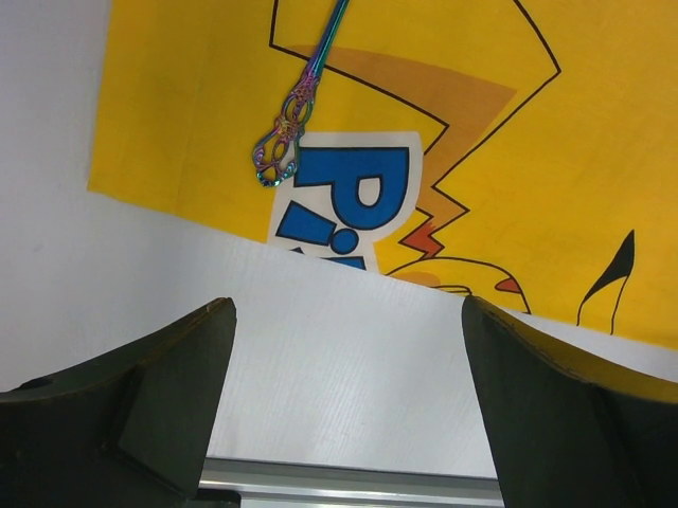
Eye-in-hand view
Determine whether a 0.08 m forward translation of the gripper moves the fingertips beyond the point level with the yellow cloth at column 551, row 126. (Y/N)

N

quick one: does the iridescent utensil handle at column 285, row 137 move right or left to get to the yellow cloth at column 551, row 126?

right

